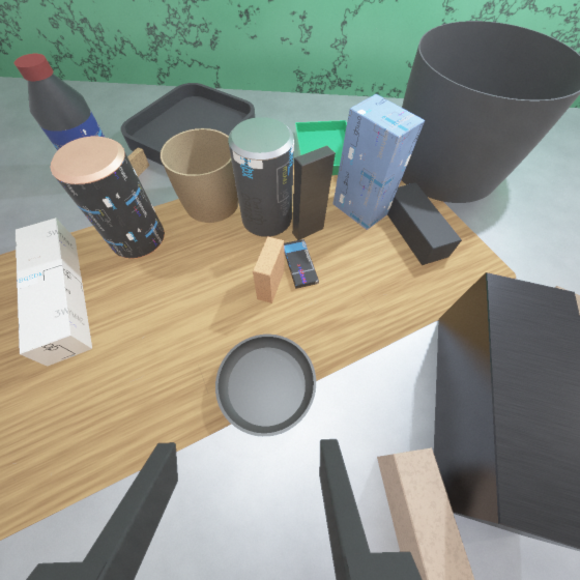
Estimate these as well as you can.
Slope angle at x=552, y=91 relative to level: 87°
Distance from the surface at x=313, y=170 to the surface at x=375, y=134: 72 millimeters
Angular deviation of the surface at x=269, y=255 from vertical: 89°
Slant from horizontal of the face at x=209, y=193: 88°
